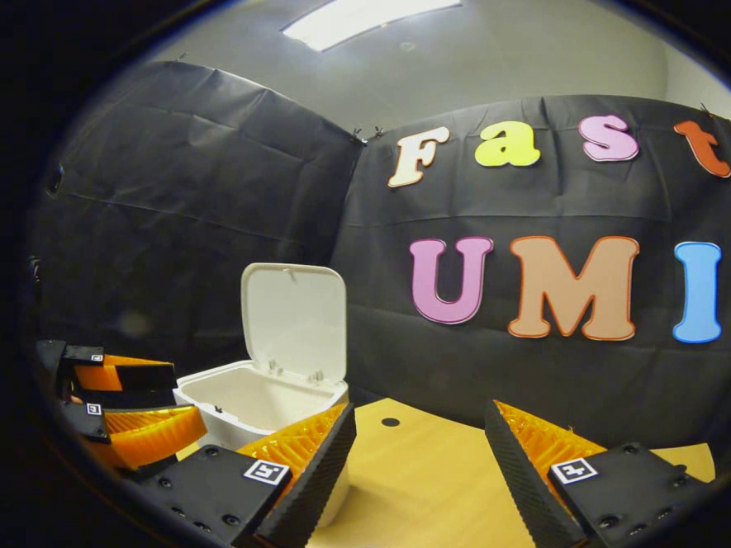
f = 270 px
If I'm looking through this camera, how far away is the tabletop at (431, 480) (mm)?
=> Somewhere near 366 mm.
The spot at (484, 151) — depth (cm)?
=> Approximately 85.3 cm.
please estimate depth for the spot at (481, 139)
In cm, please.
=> About 87.7 cm.
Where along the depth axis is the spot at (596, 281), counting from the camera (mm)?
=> Depth: 501 mm.
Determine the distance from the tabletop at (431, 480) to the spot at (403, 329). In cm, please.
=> About 59.2 cm, straight-line.
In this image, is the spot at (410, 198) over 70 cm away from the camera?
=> yes
